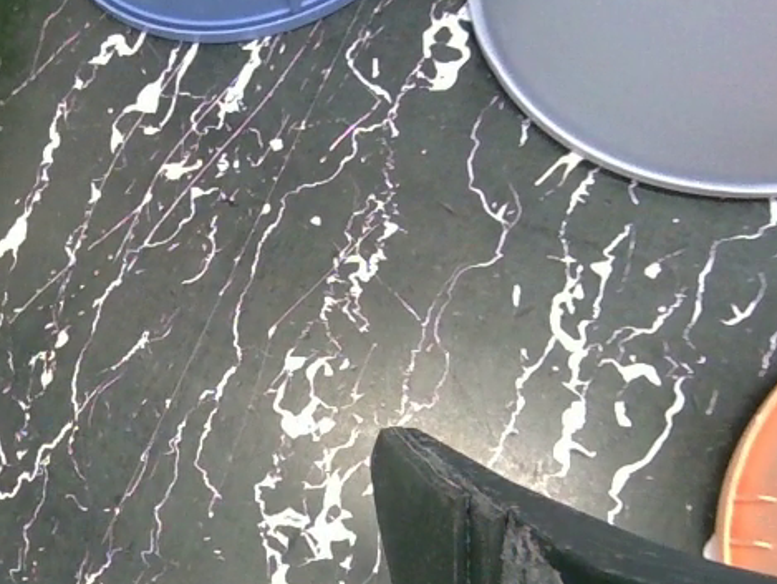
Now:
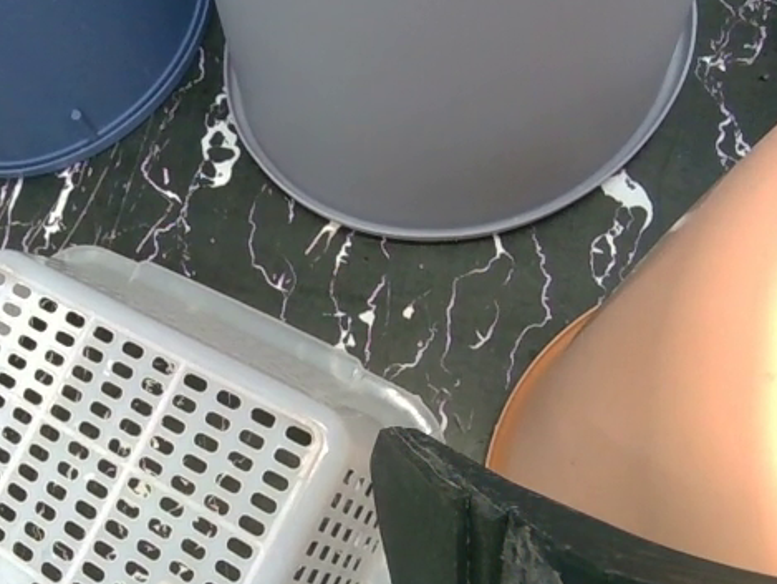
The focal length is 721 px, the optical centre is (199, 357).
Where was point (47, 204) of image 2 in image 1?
[225, 78]
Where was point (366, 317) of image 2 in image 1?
[601, 268]
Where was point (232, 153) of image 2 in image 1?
[460, 54]
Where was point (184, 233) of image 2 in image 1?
[390, 137]
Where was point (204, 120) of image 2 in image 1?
[429, 10]
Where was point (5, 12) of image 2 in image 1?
out of view
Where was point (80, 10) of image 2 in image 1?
out of view
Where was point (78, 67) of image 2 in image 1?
out of view
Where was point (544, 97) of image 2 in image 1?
out of view
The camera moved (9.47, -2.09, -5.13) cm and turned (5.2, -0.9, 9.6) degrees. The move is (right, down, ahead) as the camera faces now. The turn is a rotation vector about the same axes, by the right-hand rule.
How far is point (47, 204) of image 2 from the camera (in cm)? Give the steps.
In image 1: (225, 78)
Lens distortion: small
Corrected for the turn = (225, 78) rotated by (-5.2, 0.9, -9.6) degrees = (195, 149)
Shift in x = 195 − 47 = 148 px
Pixels from centre = 195 − 199 = -4 px
Depth = (focal length × move right − pixels from centre × move ahead) / shift = (721 × 9.47 − (-4) × (-5.13)) / 148 = (6827.87 − 20.52) / 148 = 6807.35 / 148 = 46.0 cm
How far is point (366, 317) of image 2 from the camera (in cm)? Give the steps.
In image 1: (601, 268)
Lens distortion: small
Corrected for the turn = (601, 268) rotated by (-5.2, 0.9, -9.6) degrees = (596, 267)
Shift in x = 596 − 366 = 230 px
Pixels from centre = 596 − 199 = 397 px
Depth = (focal length × move right − pixels from centre × move ahead) / shift = (721 × 9.47 − 397 × (-5.13)) / 230 = (6827.87 − (-2036.61)) / 230 = 8864.48 / 230 = 38.5 cm
